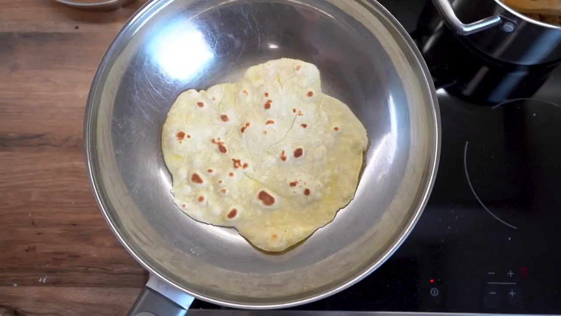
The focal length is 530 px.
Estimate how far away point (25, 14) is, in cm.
52.1
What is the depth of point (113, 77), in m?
0.455
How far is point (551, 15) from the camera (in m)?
0.443
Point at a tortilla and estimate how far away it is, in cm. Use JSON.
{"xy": [264, 154], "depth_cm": 47.0}
